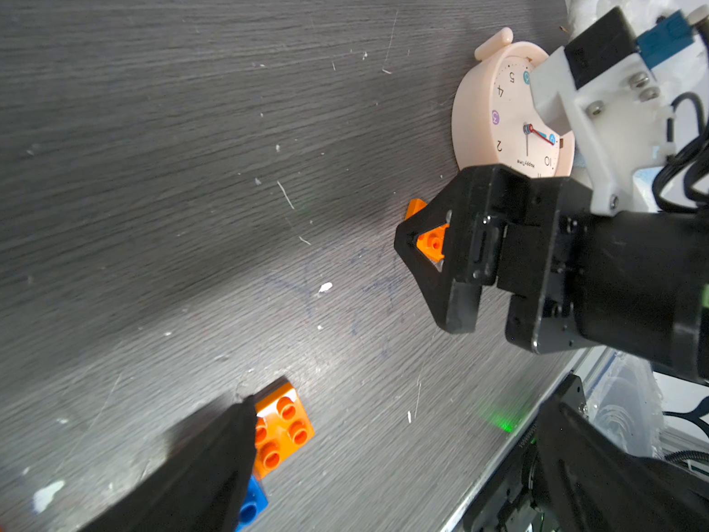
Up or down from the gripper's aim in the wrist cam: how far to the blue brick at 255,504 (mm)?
Offset is 69 mm down.
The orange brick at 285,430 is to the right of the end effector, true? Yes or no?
No.
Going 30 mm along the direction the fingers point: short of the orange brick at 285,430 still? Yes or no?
Yes.
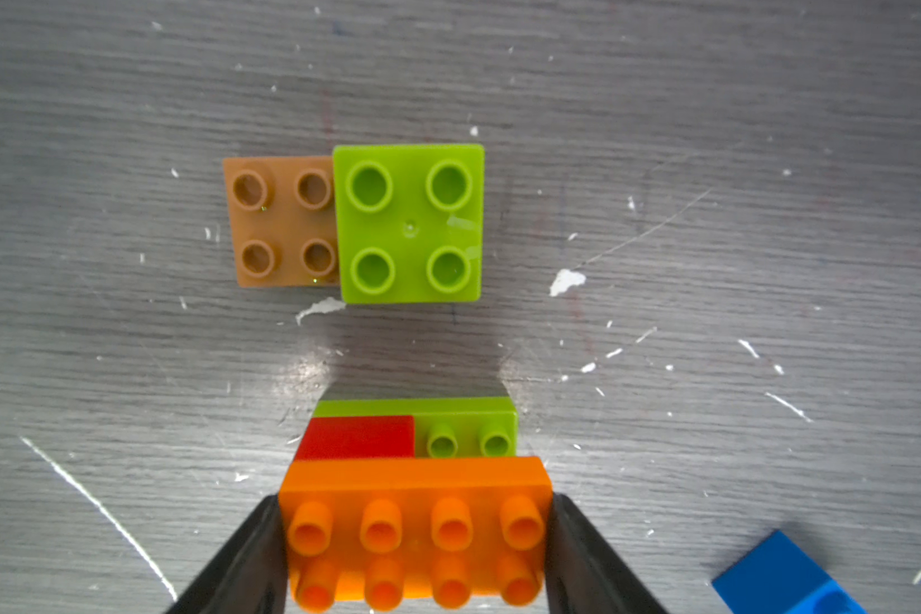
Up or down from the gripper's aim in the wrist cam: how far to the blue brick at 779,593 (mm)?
Offset is 50 mm down.
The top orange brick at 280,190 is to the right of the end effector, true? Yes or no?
No.
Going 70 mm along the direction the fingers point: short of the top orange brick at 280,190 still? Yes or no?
No.
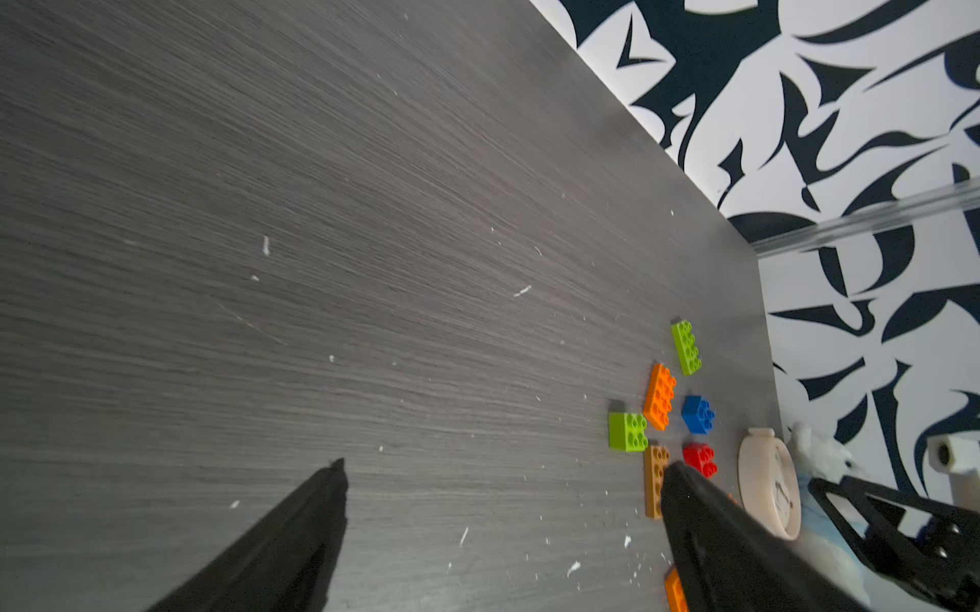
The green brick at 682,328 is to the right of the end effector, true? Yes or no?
Yes.
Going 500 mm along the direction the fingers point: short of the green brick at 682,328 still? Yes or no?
No.
